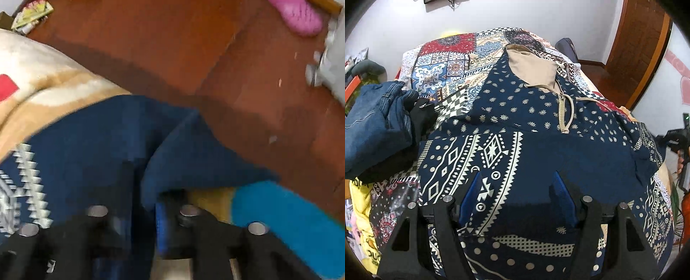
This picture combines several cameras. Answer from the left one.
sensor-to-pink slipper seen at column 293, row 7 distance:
53 centimeters
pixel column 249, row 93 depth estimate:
58 centimeters
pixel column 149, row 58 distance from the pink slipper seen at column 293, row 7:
52 centimeters
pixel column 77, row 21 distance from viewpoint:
80 centimeters
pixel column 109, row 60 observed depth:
71 centimeters
